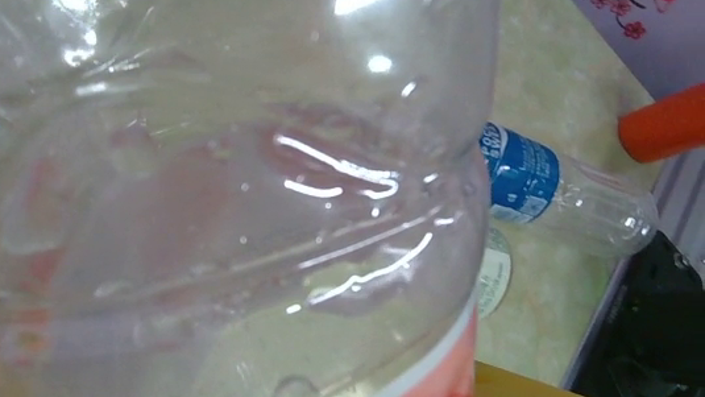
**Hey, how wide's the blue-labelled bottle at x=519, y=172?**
~5.2cm

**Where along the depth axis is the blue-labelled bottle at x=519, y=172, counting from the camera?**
~33.6cm

